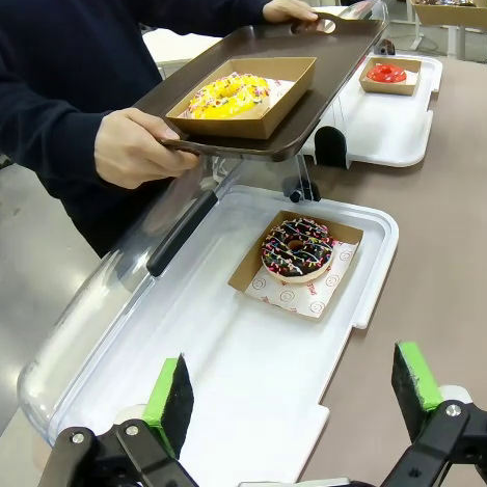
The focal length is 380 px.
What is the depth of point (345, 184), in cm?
59.9
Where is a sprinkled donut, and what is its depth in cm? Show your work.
Location: (297, 248)
Edge pixels: (262, 250), (332, 250)
Apparent size = 332 - 262 = 70 px
Real size ≈ 9.1 cm
Distance = focal length * real size / apparent size = 380 * 9.1 / 70 = 49.4 cm
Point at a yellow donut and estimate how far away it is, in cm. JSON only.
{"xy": [233, 95], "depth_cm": 39.2}
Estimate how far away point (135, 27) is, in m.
0.601
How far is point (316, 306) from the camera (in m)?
0.438
